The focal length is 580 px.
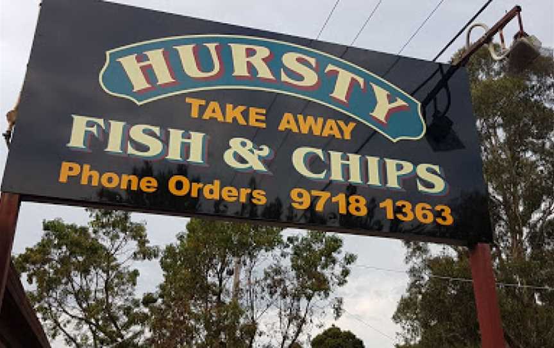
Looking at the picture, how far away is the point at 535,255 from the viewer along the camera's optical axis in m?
19.9

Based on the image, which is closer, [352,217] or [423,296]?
[352,217]

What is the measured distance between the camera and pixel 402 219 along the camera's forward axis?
591 cm

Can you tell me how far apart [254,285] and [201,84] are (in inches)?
483

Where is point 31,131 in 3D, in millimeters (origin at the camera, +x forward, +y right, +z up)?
(5297, -2230, 387)

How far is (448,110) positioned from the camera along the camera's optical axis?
6871mm

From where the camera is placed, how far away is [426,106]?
22.3 ft

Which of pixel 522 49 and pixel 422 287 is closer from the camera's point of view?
pixel 522 49

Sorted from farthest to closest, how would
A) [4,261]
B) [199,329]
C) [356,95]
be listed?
[199,329] > [356,95] > [4,261]

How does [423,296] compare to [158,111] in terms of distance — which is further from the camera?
[423,296]

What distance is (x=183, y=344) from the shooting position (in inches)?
628

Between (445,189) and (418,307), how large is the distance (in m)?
15.4

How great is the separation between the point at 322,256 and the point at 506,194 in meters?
8.15

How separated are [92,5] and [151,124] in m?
1.60

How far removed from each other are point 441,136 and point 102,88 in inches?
147

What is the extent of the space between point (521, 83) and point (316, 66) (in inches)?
707

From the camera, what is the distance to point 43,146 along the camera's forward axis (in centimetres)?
526

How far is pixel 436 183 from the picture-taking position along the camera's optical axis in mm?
6277

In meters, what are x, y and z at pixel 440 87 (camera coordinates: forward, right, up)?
(7.01, 1.97, 1.04)

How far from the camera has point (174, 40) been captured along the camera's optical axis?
20.7 ft

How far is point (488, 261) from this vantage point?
19.7 ft

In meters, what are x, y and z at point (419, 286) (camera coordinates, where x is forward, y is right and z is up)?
(20.86, 5.07, -4.00)

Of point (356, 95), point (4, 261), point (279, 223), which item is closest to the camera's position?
point (4, 261)
